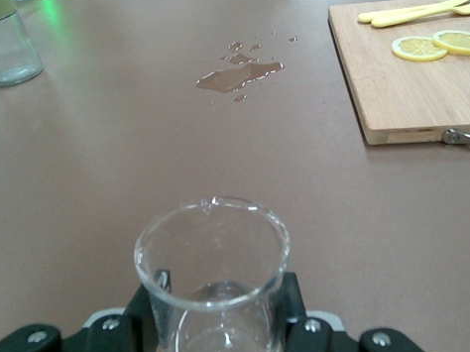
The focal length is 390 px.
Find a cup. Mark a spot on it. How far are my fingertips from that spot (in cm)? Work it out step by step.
Where the fingertips would meet: pixel (224, 293), depth ≈ 16.4 cm
Cup: pixel (210, 258), depth ≈ 17.4 cm
Forward = object depth - fingertip depth = 17.4 - 16.4 = 1.0 cm
Right of the fingertips ≈ -0.7 cm
Down from the fingertips ≈ -1.2 cm
Straight-line distance = √(forward² + right² + down²) = √(1.0² + (-0.7)² + (-1.2)²) = 1.7 cm
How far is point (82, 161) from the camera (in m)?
0.356
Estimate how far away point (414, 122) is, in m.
0.315
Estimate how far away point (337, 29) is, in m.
0.496
